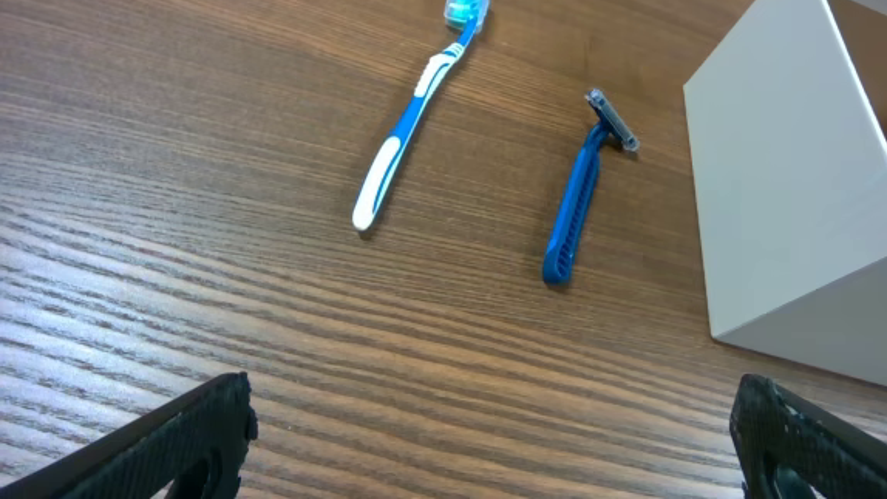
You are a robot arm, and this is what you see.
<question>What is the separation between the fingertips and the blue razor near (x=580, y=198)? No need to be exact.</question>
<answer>7 in</answer>
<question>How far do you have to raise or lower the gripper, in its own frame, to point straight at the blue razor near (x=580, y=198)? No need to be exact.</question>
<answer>1 in down</answer>
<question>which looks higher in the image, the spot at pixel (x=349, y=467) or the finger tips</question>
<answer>the finger tips</answer>
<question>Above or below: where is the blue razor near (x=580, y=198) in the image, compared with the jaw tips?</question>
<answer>above</answer>
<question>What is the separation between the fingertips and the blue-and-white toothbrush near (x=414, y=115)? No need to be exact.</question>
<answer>7 in</answer>
